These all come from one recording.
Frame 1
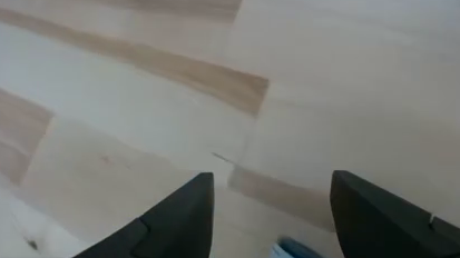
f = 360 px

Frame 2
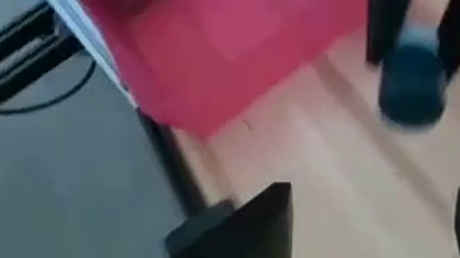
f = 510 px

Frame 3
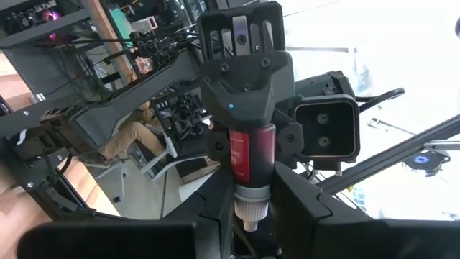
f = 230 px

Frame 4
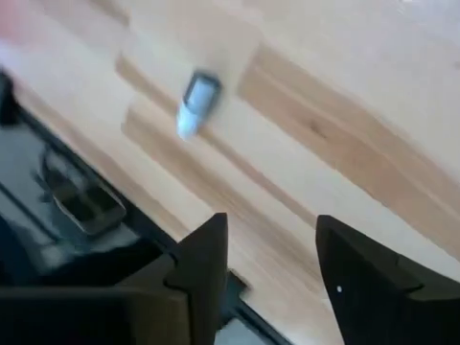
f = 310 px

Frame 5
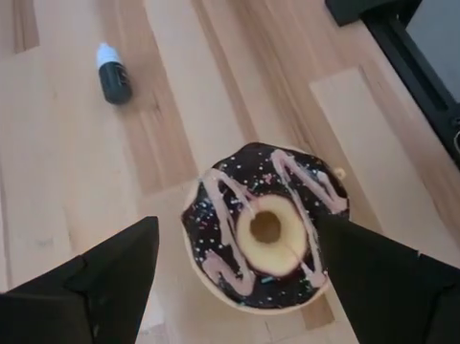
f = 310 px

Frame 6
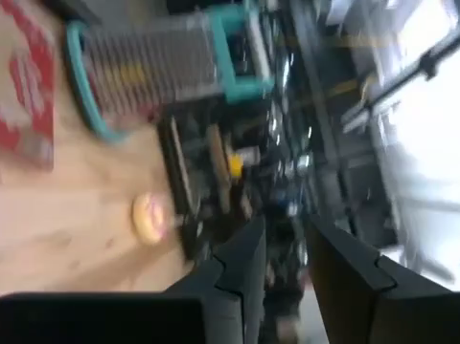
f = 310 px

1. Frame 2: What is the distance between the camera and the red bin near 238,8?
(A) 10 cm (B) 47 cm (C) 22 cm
B
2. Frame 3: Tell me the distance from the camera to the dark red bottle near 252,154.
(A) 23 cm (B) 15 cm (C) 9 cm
C
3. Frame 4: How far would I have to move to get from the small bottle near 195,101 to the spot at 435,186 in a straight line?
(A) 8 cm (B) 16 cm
B
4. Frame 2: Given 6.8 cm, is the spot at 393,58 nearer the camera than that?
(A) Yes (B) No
B
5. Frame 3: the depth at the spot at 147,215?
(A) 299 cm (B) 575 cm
A
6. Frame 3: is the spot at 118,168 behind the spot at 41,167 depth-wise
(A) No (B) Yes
B
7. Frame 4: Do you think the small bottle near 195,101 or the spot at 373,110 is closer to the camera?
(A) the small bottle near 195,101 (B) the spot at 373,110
B
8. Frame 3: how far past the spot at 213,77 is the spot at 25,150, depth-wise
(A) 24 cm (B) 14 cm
A
